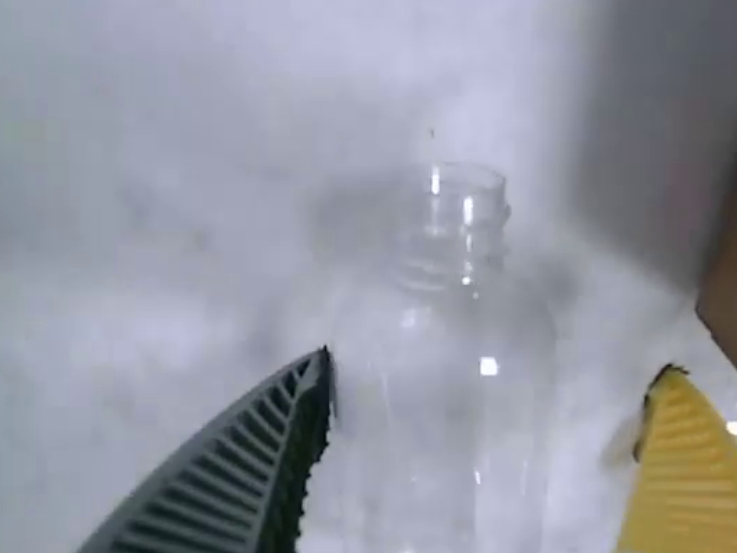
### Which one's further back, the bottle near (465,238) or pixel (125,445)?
pixel (125,445)

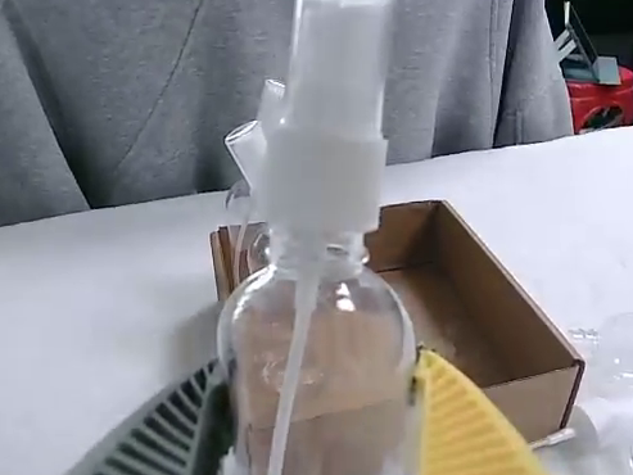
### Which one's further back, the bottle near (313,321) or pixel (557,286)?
pixel (557,286)

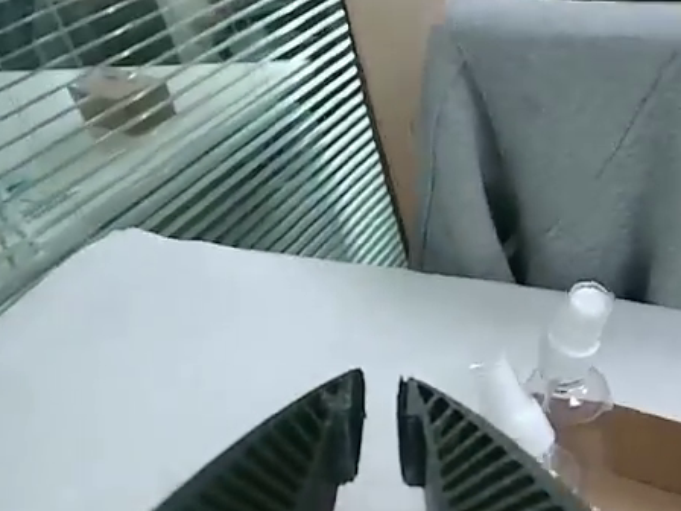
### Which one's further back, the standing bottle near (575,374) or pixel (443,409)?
the standing bottle near (575,374)

